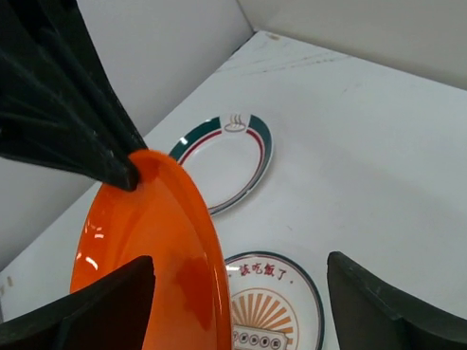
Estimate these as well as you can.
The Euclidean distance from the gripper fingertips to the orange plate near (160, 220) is 3.6 cm.
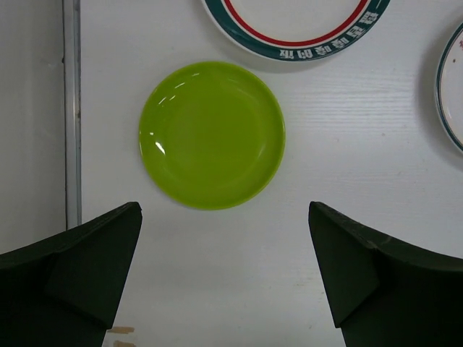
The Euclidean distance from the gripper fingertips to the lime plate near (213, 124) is 16.9 cm.
